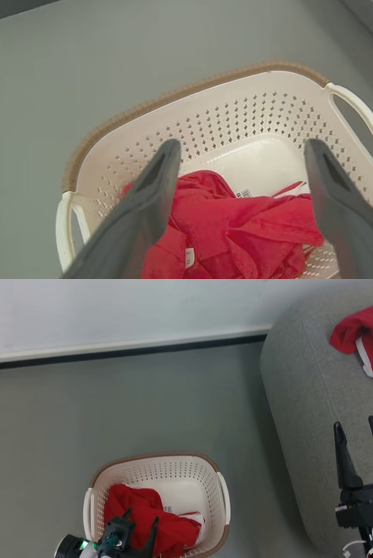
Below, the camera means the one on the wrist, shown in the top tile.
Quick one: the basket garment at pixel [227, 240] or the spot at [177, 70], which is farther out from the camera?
spot at [177, 70]
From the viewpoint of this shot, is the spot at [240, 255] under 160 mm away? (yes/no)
No
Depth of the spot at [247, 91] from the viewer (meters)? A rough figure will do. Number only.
0.39
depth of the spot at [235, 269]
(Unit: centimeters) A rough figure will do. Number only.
34
